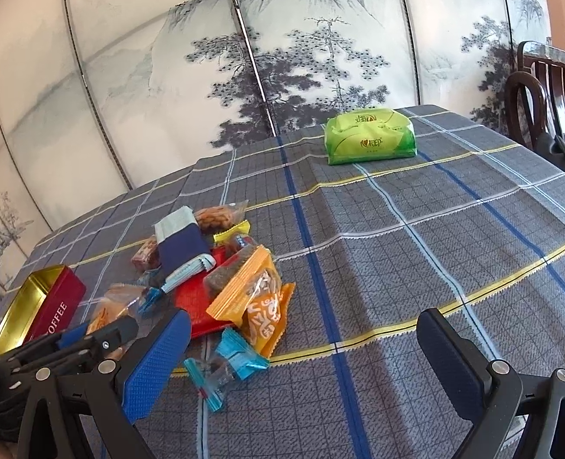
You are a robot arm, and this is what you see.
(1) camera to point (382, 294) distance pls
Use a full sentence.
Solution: Looking through the camera, point (382, 294) is about 19.4cm away.
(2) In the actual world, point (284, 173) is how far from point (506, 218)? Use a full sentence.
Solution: From point (284, 173) to point (506, 218) it is 32.2cm.
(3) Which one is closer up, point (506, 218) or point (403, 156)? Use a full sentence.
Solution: Between point (506, 218) and point (403, 156), the one that comes first in depth is point (506, 218).
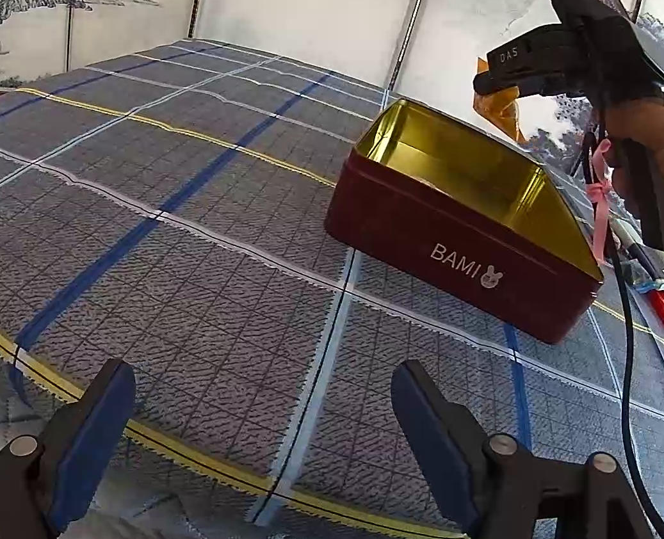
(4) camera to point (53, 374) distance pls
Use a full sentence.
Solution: Looking through the camera, point (53, 374) is about 10.9cm away.
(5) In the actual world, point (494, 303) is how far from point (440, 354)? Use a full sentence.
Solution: From point (494, 303) to point (440, 354) it is 5.9cm.
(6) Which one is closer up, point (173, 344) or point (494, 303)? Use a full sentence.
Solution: Between point (173, 344) and point (494, 303), the one that comes first in depth is point (173, 344).
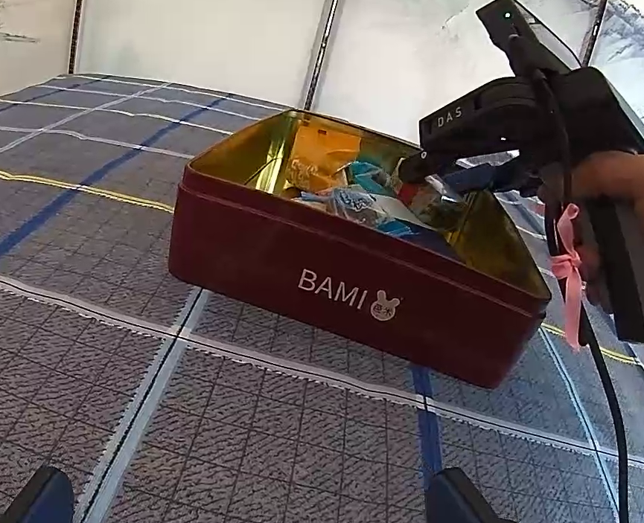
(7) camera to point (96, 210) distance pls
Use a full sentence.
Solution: Looking through the camera, point (96, 210) is about 24.3cm away.
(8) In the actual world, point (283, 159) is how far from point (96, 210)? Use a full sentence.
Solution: From point (283, 159) to point (96, 210) it is 19.6cm.
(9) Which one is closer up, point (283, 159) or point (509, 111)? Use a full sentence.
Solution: Between point (283, 159) and point (509, 111), the one that comes first in depth is point (509, 111).
